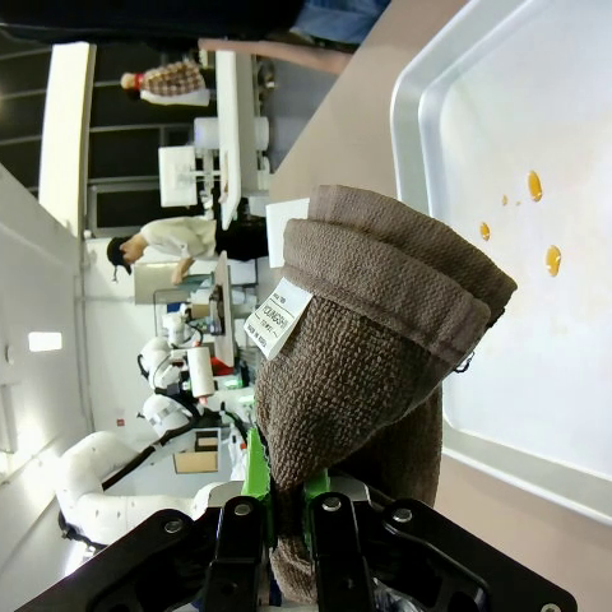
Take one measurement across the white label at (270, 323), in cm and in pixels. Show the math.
True size ~ 1.9 cm
Edge pixels: (257, 344), (294, 286)
Size in the image = sqrt((294 - 257)**2 + (344 - 286)**2) = 69 px
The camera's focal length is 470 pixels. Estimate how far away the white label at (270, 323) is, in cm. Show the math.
Distance = focal length * true size / size in the image = 470 * 1.9 / 69 = 12.9 cm
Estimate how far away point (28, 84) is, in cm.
521.1
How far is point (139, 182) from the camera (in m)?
5.764
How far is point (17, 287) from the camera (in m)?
3.608
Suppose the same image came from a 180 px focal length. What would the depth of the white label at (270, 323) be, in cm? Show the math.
Distance = focal length * true size / size in the image = 180 * 1.9 / 69 = 5.0 cm
